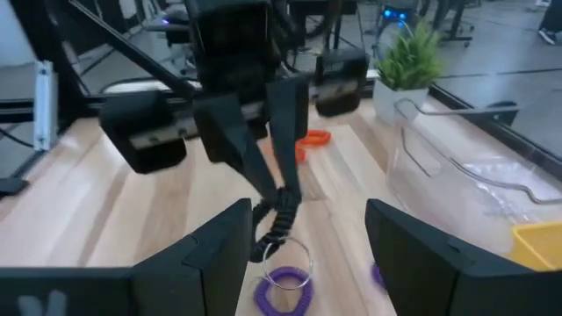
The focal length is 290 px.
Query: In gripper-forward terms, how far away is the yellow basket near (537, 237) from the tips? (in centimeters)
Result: 10.8
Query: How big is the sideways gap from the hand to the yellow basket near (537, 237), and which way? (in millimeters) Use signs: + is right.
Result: +208
